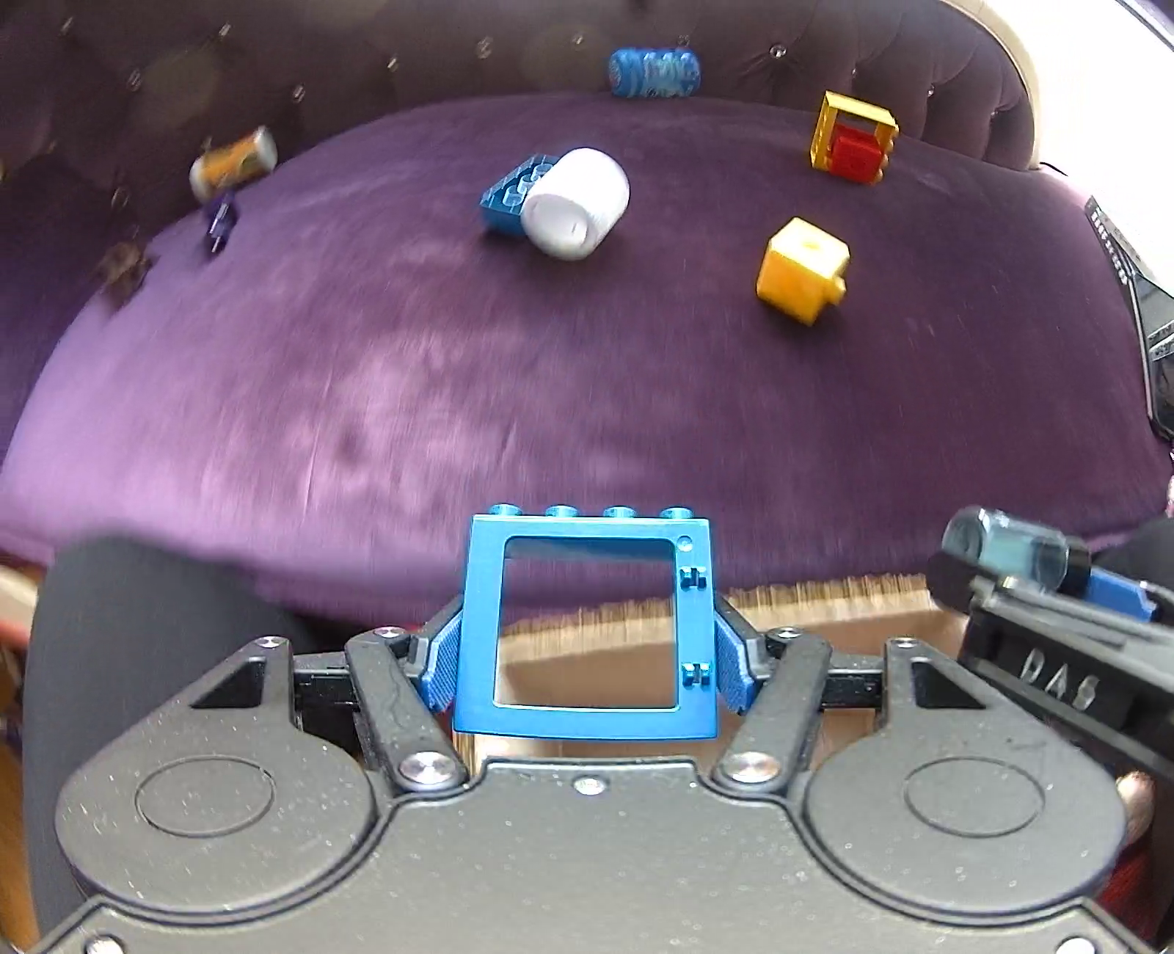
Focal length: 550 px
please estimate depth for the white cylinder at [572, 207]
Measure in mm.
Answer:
270 mm
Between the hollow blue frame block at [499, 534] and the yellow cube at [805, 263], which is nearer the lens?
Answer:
the hollow blue frame block
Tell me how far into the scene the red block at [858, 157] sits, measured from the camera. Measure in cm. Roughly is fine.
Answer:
34 cm
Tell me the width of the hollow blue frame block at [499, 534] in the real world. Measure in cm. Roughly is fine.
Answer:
6 cm
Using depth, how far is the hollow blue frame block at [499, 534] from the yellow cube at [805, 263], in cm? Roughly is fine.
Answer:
22 cm
